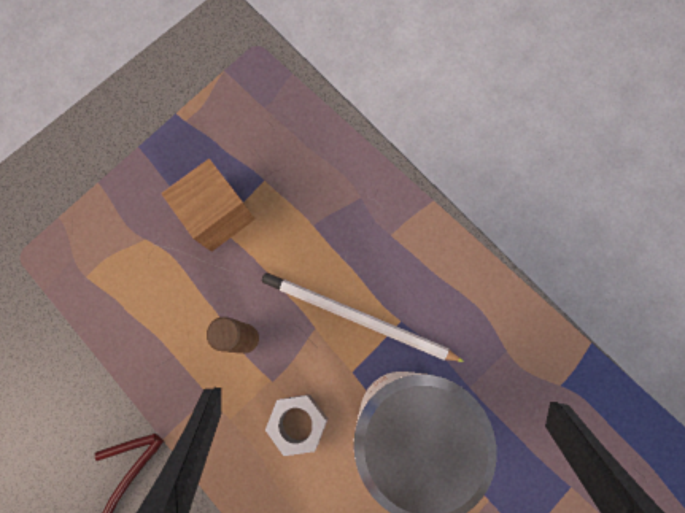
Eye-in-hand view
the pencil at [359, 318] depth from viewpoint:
0.327m
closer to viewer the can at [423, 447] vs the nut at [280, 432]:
the can
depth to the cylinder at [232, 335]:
0.283m
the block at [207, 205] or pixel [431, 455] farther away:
the block at [207, 205]
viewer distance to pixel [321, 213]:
0.351m
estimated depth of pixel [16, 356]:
0.342m
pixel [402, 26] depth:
1.078m
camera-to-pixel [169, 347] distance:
0.337m
